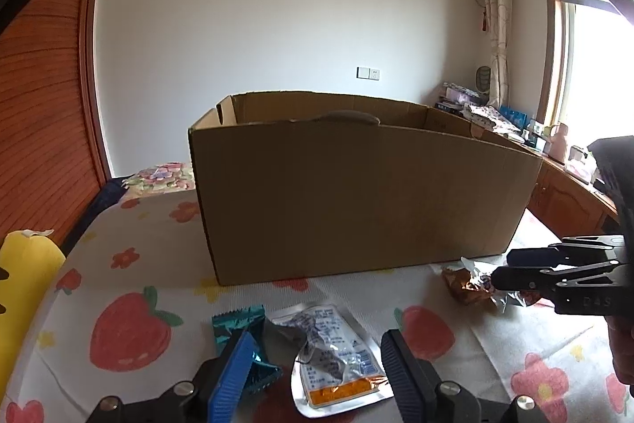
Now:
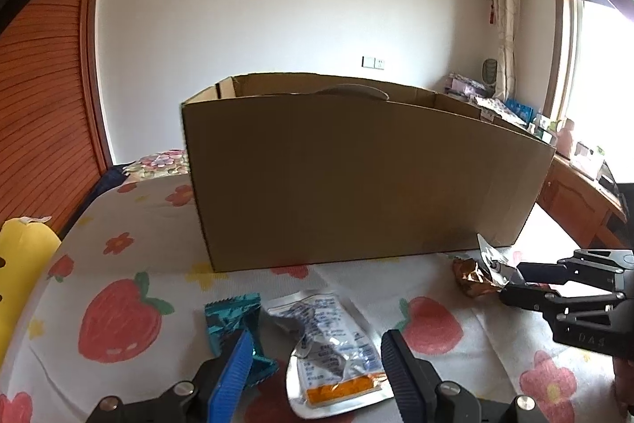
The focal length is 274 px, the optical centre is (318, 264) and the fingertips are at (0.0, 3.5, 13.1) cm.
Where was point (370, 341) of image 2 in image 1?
[367, 347]
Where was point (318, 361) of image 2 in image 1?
[319, 365]
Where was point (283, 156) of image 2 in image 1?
[284, 180]
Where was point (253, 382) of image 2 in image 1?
[259, 386]
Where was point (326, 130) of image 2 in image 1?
[322, 156]
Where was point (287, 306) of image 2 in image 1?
[290, 317]
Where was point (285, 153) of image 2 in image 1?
[285, 177]
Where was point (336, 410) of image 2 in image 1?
[337, 409]
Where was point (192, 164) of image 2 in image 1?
[199, 188]
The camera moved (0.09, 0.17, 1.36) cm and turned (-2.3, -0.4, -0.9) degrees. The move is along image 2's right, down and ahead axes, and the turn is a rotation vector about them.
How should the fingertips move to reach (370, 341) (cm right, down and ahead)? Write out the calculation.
Match in image 1: (367, 347)
Lens distortion: small
With the camera's turn undone = (367, 347) rotated by (2.3, 0.4, 0.9) degrees = (367, 336)
Parallax in y = 336 − 341 = -5 px, too small to triangulate
Estimated depth ≈ 15.7 cm
Right of the camera ≈ 3.1 cm
Down from the camera ≈ 4.6 cm
From the fingertips = (right, down, depth) − fingertips = (3.1, 4.6, 15.7) − (0.0, 3.5, 13.1) = (3.1, 1.1, 2.6) cm
Between the fingers? no
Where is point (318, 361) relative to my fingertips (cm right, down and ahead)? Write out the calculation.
Match in image 1: (319, 365)
Lens distortion: small
With the camera's turn undone = (319, 365) rotated by (2.3, 0.4, 0.9) degrees = (319, 353)
Parallax in y = 353 − 361 = -8 px, too small to triangulate
Estimated depth ≈ 13.2 cm
Right of the camera ≈ 0.0 cm
Down from the camera ≈ 4.9 cm
From the fingertips = (right, down, depth) − fingertips = (0.0, 4.9, 13.2) − (0.0, 3.5, 13.1) = (0.0, 1.4, 0.1) cm
Between the fingers? maybe
